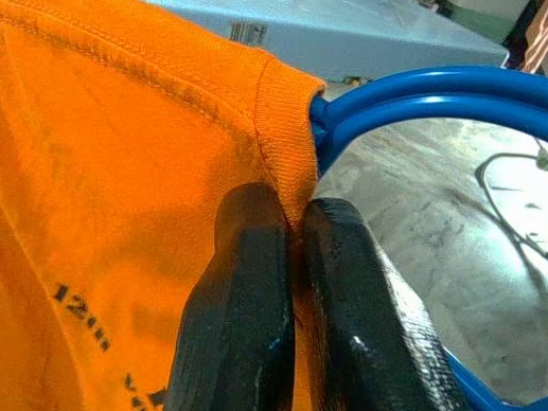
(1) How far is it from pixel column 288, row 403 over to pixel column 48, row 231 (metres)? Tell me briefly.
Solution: Around 0.139 metres, point to point.
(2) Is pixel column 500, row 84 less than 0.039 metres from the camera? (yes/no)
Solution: No.
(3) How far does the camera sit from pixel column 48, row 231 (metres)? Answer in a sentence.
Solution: The camera is 0.168 metres from pixel column 48, row 231.
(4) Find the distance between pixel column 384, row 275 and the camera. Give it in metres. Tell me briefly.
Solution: Approximately 0.067 metres.
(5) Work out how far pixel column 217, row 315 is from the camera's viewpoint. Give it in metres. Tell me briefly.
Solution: About 0.061 metres.
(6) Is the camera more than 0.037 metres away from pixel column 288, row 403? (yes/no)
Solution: Yes.
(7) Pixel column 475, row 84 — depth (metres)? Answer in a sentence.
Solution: I'd estimate 0.077 metres.
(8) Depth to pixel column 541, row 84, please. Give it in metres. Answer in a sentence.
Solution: It's 0.073 metres away.
